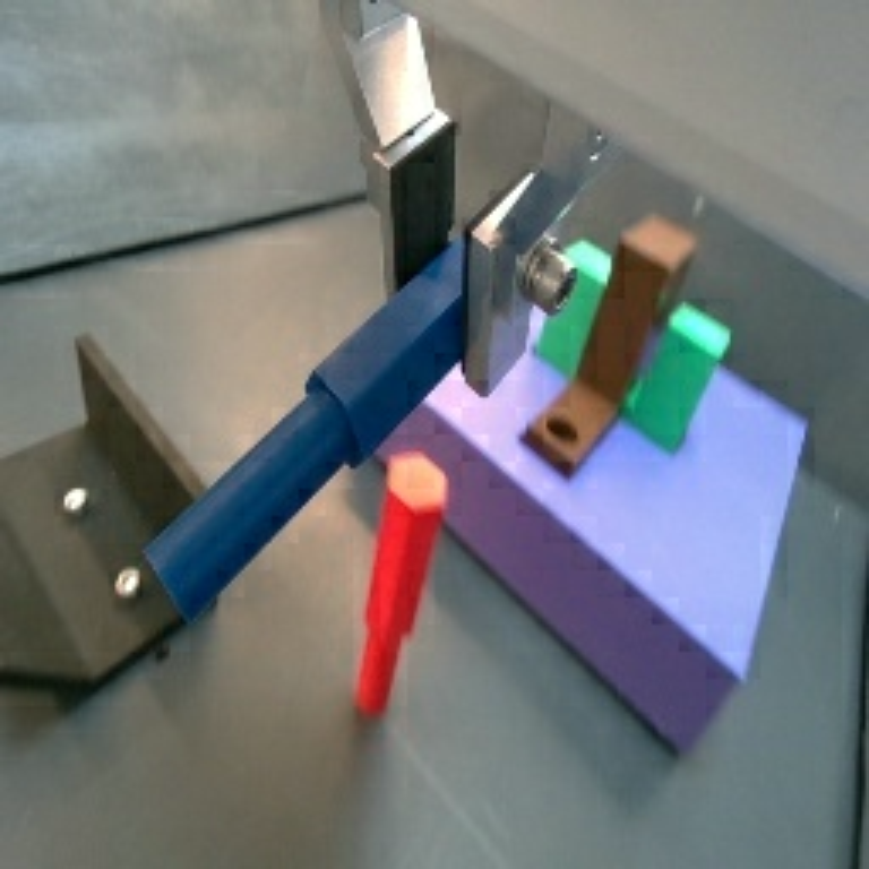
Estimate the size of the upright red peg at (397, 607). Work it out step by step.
Physical size ≈ 10.3 cm
Opposite edges: (380, 714), (422, 452)
Apparent size = sqrt((422 - 380)^2 + (714 - 452)^2) = 265 px
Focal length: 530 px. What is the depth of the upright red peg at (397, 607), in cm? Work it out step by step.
Depth = focal length * physical size / apparent size = 530 * 10.3 / 265 = 20.6 cm
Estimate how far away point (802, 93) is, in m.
0.053
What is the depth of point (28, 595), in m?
0.222
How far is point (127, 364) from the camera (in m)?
0.345
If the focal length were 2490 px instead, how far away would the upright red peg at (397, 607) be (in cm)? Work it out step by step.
Depth = focal length * physical size / apparent size = 2490 * 10.3 / 265 = 96.8 cm
